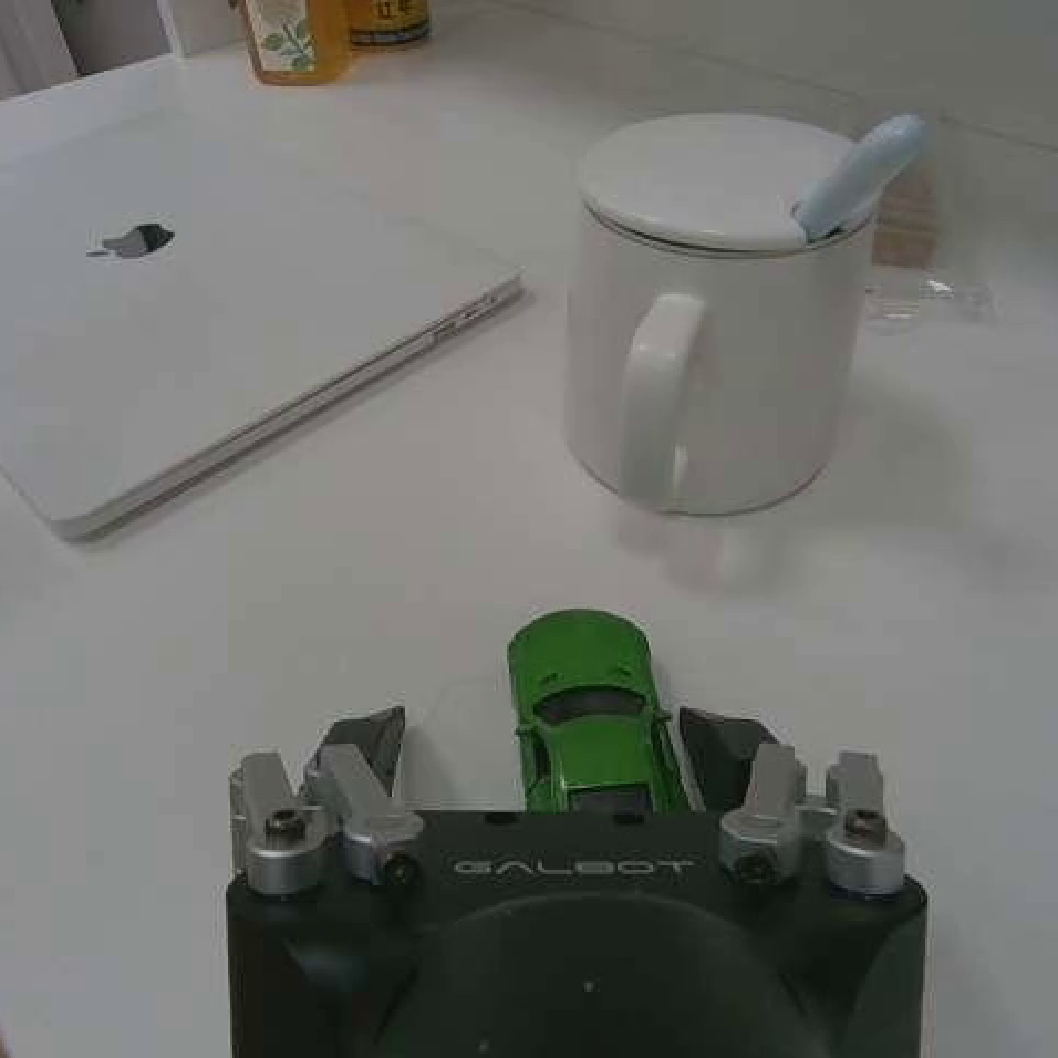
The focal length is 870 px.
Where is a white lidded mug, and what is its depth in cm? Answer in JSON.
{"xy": [709, 308], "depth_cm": 22.4}
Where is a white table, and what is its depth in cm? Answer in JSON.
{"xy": [89, 729], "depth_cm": 23.2}
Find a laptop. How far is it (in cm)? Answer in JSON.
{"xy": [136, 308], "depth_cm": 36.2}
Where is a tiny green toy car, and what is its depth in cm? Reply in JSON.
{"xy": [583, 704], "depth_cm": 21.0}
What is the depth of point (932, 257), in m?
0.368
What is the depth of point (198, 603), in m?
0.262
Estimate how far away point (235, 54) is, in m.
0.622
